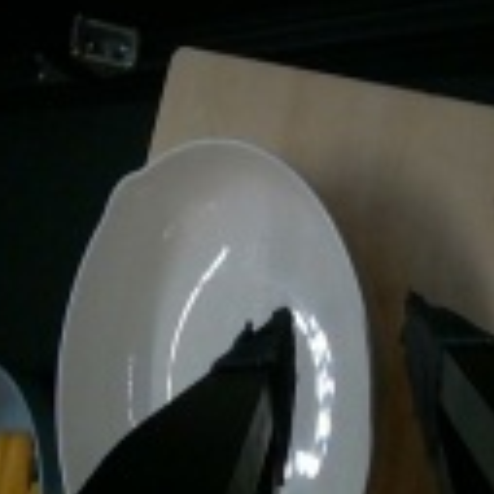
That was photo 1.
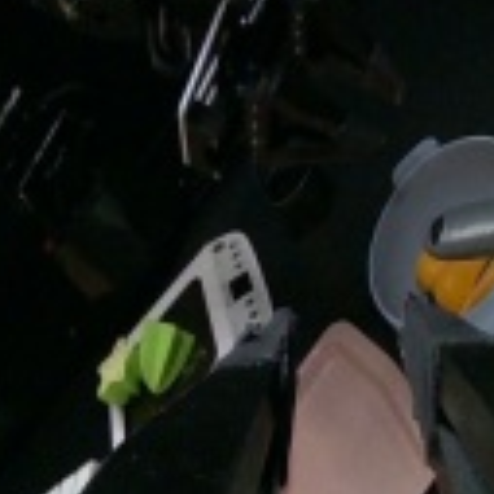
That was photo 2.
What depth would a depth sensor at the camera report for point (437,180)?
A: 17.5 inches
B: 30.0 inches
A
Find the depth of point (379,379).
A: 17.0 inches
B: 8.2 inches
A
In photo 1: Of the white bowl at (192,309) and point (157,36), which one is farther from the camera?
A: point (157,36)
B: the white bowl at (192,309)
A
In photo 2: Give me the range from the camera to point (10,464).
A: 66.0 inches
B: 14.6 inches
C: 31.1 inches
C
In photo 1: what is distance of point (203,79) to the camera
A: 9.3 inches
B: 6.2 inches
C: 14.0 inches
A
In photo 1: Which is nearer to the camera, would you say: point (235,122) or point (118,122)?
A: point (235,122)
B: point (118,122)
A
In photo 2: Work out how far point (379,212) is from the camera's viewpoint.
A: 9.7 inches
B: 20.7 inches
B
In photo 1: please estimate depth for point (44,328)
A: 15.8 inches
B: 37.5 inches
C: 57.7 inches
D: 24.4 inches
A
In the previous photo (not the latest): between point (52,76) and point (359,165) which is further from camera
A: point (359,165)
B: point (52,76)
B
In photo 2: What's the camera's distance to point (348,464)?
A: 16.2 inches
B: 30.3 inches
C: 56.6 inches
A
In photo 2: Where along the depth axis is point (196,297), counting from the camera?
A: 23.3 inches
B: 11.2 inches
A
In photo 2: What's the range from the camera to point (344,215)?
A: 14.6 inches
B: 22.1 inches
B
